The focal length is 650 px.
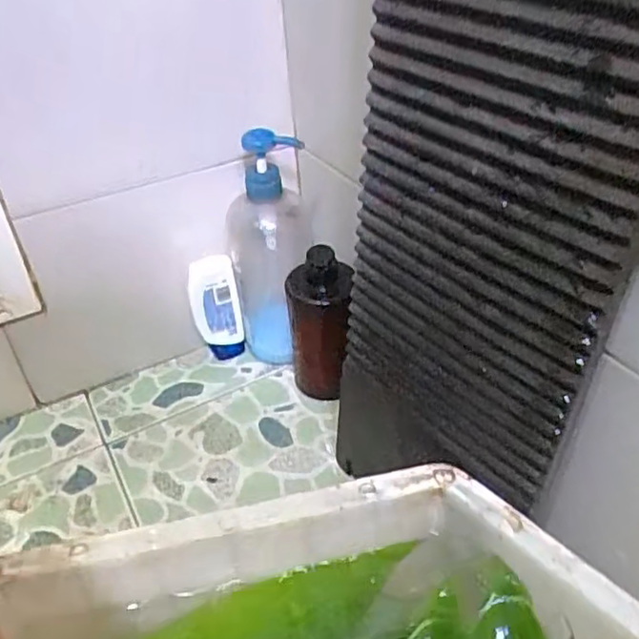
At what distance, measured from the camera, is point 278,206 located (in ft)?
2.08

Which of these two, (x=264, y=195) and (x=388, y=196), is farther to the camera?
(x=264, y=195)

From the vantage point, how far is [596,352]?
0.35 m

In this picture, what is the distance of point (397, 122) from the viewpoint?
398mm

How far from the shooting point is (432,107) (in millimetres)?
371

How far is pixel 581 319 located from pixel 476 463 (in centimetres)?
15.3

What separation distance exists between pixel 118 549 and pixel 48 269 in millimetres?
372

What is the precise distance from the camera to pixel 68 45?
626 mm

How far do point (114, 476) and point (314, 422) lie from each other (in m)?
0.20

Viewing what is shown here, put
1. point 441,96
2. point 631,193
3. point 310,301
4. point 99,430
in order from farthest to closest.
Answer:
point 99,430 → point 310,301 → point 441,96 → point 631,193

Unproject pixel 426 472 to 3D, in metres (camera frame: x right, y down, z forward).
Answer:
(0.077, 0.109, 0.460)

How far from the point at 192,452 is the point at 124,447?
7.2 cm

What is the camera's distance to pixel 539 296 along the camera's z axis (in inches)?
14.24

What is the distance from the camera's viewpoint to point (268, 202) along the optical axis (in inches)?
24.94

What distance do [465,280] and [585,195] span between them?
99mm

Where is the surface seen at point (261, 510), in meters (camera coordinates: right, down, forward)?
(-0.039, 0.131, 0.441)

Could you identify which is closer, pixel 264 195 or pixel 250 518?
pixel 250 518

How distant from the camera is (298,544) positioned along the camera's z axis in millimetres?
451

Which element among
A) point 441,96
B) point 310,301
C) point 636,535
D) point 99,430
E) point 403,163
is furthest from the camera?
point 99,430

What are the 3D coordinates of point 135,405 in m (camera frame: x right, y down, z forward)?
(-0.199, 0.093, 0.698)

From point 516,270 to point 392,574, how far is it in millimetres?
235

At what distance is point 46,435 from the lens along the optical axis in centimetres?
66.9
